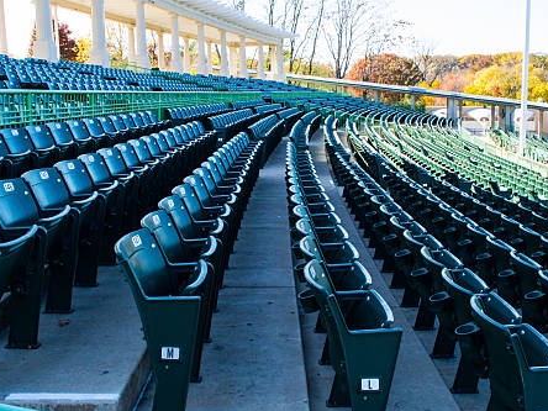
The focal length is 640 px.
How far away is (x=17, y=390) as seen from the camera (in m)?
3.19

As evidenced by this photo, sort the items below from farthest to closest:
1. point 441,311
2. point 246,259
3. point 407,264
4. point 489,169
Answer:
point 489,169
point 246,259
point 407,264
point 441,311

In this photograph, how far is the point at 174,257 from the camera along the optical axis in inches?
162

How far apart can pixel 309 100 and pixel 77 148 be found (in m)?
31.5

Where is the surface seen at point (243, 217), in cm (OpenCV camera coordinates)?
(-41, 17, 863)

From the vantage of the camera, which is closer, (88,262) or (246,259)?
(88,262)

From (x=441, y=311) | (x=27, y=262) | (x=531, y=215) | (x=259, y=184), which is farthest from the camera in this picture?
(x=259, y=184)

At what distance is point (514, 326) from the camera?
10.7ft

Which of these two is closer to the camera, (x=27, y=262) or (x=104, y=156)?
(x=27, y=262)

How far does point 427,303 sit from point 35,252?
111 inches

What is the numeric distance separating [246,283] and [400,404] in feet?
7.09

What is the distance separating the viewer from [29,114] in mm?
8909

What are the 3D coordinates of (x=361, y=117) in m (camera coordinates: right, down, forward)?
(4.29, -4.33, 31.12)

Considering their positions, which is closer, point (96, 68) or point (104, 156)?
point (104, 156)

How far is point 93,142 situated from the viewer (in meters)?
7.91

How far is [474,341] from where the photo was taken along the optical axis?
3647mm

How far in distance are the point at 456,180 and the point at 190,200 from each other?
7.43m

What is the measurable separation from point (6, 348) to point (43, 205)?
108 centimetres

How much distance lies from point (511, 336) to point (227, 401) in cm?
154

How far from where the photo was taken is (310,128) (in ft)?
73.5

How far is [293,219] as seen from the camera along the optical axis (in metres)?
5.43

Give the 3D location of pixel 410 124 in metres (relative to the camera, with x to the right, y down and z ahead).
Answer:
(7.74, -4.62, 35.69)

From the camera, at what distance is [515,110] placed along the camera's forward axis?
205 feet
